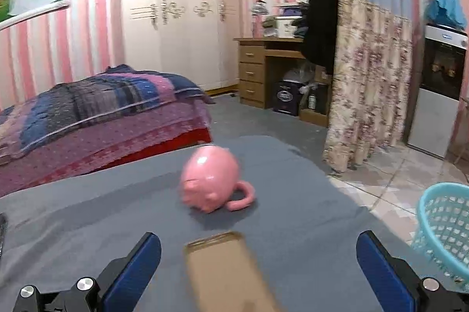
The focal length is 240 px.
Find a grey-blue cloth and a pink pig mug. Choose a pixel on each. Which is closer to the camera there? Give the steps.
Grey-blue cloth: pixel (66, 228), depth ≈ 26.8 cm
Pink pig mug: pixel (210, 175), depth ≈ 30.6 cm
Comparison: 26.8 < 30.6
Closer: grey-blue cloth
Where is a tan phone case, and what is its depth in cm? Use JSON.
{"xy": [234, 297], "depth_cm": 21.1}
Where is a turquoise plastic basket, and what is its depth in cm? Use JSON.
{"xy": [450, 210], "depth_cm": 36.9}
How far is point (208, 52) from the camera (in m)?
2.653
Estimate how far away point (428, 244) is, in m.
0.261
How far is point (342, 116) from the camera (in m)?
1.109
